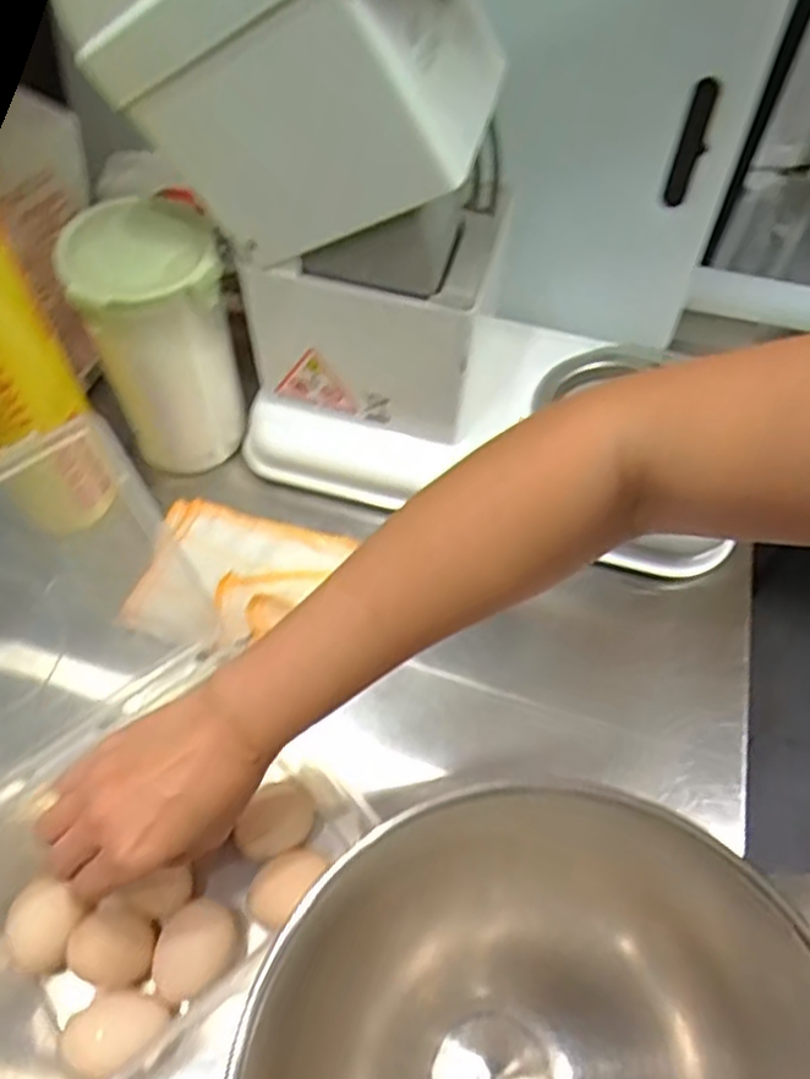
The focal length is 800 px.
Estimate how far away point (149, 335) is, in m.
0.545
